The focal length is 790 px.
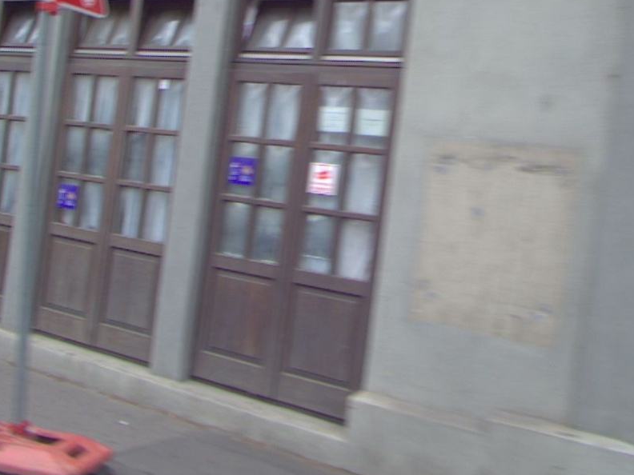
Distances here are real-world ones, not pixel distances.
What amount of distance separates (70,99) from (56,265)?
123cm

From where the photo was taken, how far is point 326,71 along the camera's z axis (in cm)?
491

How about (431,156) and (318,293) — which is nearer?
(431,156)

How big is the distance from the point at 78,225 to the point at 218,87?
1.63 metres

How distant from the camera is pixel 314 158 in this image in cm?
494

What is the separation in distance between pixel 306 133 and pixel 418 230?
100cm

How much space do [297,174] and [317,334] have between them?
97 cm

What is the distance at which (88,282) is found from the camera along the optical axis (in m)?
5.97

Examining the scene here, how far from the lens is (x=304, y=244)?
16.4 ft

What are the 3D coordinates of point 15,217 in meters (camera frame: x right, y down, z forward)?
(-2.32, -0.16, 6.36)

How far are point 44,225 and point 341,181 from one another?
8.75 feet

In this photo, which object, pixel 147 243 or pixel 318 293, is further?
pixel 147 243

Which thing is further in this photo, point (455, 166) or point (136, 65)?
point (136, 65)

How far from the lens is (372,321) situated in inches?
179

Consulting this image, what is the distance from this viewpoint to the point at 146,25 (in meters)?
5.99

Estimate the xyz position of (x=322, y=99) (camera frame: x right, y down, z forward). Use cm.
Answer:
(4, -82, 489)

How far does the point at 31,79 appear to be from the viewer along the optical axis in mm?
6335

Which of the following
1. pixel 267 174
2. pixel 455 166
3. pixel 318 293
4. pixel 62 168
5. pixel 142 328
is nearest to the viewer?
pixel 455 166

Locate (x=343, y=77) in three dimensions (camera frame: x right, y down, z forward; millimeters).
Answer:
(168, -932, 4776)

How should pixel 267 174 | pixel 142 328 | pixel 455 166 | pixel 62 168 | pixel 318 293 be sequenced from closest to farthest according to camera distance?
pixel 455 166
pixel 318 293
pixel 267 174
pixel 142 328
pixel 62 168

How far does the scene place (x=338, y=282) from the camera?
15.5 ft

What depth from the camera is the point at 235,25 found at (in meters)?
5.33

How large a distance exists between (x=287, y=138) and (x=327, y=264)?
0.85 metres
